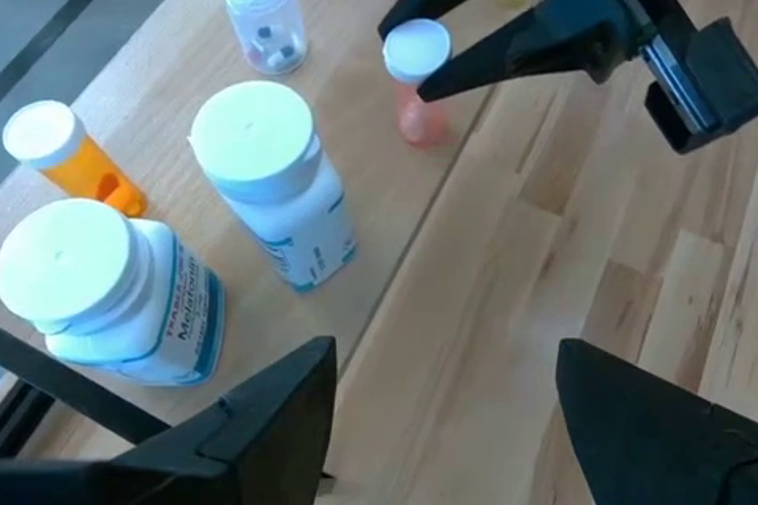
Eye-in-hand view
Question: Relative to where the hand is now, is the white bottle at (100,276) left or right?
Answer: Left

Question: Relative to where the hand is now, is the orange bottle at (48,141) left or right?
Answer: Left

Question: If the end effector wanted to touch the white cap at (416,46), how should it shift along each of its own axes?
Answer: Left: 0.9cm, up: 7.2cm, forward: 12.6cm

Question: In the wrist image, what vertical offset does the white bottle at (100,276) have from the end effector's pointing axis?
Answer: Up: 0.5cm

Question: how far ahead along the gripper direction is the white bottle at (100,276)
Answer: 3.8cm

